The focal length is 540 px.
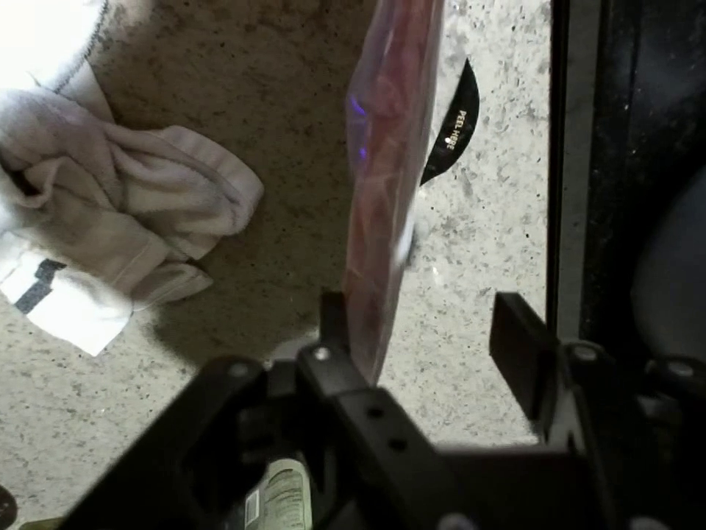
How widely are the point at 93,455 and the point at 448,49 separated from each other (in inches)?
17.63

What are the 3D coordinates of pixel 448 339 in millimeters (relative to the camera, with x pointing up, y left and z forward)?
(-63, -80, 457)

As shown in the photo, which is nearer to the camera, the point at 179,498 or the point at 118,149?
the point at 179,498

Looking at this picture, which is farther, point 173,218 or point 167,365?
point 167,365

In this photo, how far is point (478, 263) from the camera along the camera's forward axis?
0.417m

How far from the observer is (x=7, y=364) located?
15.88 inches

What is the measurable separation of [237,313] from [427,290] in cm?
14.7

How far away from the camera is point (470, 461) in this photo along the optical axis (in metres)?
0.094

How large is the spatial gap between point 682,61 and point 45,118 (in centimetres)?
33.7

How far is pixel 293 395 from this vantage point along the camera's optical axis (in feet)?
0.384

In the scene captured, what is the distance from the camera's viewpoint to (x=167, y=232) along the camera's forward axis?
34.7 cm

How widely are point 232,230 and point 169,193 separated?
0.044m

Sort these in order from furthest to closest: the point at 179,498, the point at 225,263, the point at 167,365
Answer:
the point at 167,365, the point at 225,263, the point at 179,498

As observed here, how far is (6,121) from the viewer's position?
256mm

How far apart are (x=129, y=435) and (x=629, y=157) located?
1.458 feet

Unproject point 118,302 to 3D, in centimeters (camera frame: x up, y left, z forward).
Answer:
(-2.5, 15.9, 35.6)

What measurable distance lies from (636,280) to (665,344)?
0.043m

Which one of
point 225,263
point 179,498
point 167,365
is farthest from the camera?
point 167,365

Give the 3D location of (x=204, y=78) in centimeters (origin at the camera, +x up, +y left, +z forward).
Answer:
(10.7, 8.6, 30.5)

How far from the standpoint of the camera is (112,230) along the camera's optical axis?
0.316m

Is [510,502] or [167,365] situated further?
[167,365]

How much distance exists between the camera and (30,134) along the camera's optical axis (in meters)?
0.266

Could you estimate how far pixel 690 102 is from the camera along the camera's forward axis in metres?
0.315
